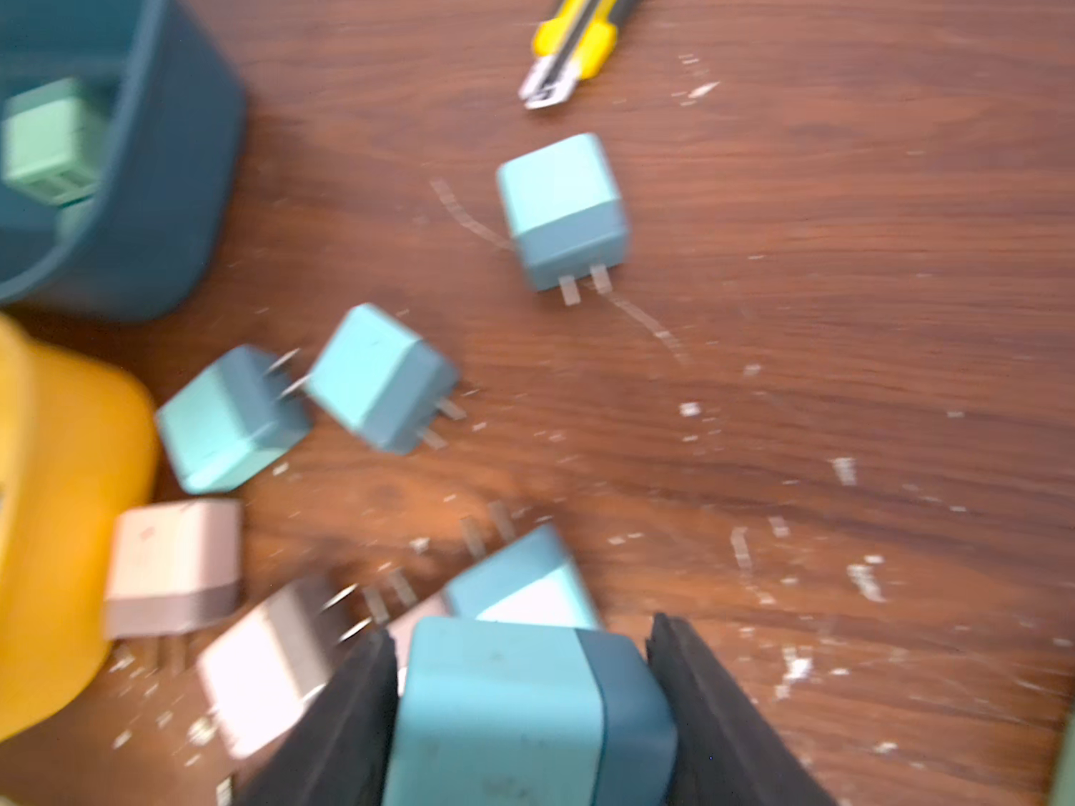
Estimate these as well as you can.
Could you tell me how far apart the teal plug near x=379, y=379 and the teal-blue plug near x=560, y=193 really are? approximately 10.1cm
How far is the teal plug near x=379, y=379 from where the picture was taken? approximately 19.4cm
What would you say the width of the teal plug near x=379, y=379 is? approximately 5.2cm
